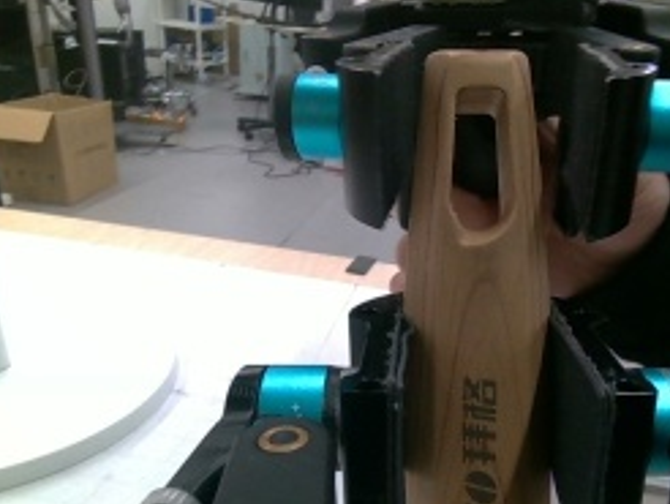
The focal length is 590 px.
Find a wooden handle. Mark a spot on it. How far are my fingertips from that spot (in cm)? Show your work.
Where the fingertips would meet: pixel (464, 358), depth ≈ 11.4 cm
Wooden handle: pixel (475, 271), depth ≈ 8.4 cm
Forward = object depth - fingertip depth = 8.4 - 11.4 = -3.0 cm
Right of the fingertips ≈ -0.1 cm
Down from the fingertips ≈ -1.4 cm
Total distance = sqrt(forward^2 + right^2 + down^2) = sqrt((-3.0)^2 + (-0.1)^2 + (-1.4)^2) = 3.3 cm
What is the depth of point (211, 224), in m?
2.375
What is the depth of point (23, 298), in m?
0.435
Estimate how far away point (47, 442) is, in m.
0.303
